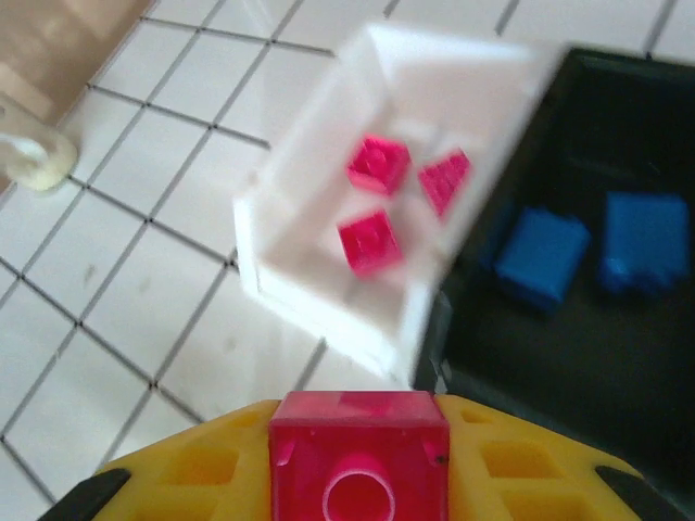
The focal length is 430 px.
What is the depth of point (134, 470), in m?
0.063
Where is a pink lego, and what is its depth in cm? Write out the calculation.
Position in the image: (363, 456)
Opposite edges: (270, 456), (447, 456)
Apparent size = 447 − 270 = 177 px
Physical size ≈ 2.8 cm
Distance from the camera = focal length × physical size / apparent size = 430 × 2.8 / 177 = 6.8 cm
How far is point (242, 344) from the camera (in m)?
0.291
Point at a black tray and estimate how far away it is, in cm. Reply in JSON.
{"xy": [599, 371], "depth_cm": 21.6}
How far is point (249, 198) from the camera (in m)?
0.236
